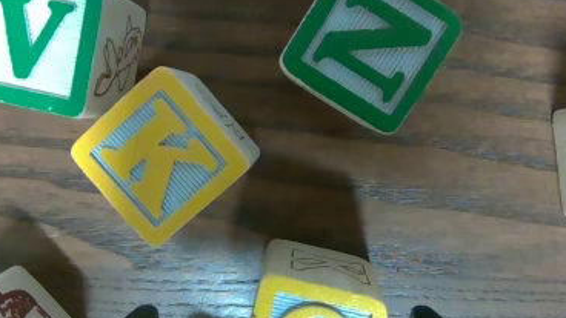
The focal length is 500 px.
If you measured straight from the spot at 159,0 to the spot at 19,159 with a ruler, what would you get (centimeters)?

6.1 centimeters

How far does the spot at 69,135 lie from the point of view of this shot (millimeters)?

141 millimeters

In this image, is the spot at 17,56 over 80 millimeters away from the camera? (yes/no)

Yes

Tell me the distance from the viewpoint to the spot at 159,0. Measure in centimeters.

13.6 centimeters

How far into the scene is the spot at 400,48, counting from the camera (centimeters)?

10.6 centimeters

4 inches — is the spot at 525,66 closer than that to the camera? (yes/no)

No

